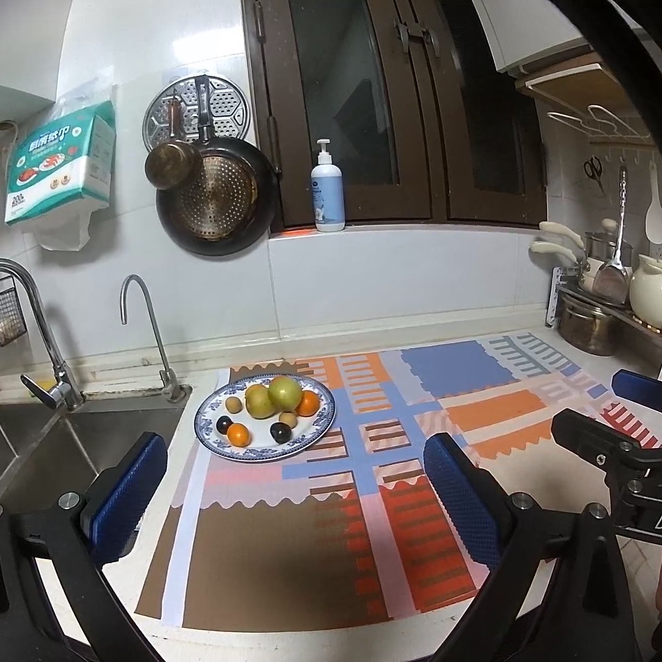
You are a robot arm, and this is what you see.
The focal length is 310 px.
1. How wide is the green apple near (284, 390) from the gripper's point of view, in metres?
The breadth of the green apple near (284, 390) is about 0.047 metres.
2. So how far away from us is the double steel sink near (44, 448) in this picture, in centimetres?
In this image, the depth of the double steel sink near (44, 448) is roughly 44.1 centimetres.
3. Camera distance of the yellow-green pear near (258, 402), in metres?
In camera coordinates, the yellow-green pear near (258, 402) has a depth of 0.450 metres.
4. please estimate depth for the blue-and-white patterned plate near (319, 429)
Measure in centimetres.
Seen from the camera, the blue-and-white patterned plate near (319, 429) lies at a depth of 41.7 centimetres.
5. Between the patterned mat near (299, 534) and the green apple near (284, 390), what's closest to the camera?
The nearer to the camera, of the patterned mat near (299, 534) and the green apple near (284, 390), is the patterned mat.
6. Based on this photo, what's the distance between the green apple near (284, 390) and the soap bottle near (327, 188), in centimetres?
The distance of the green apple near (284, 390) from the soap bottle near (327, 188) is about 37.6 centimetres.
